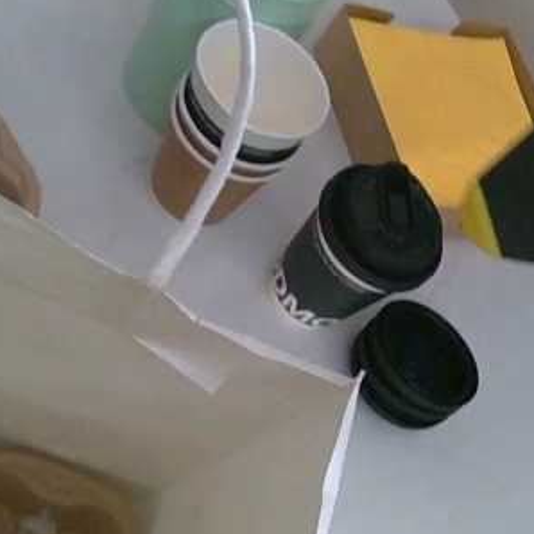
A graduated filter darkens the photo progressively toward its bottom edge. Which of the loose lid or the takeout coffee gets darkened more?
Answer:
the loose lid
In which direction, right or left, would the bag located at (33, 305) travel across the frame if it were brought toward the middle?
Answer:
right
If a level laser beam moves downward across the image from its top, which of the loose lid or the takeout coffee does it cross first?
Answer:
the takeout coffee
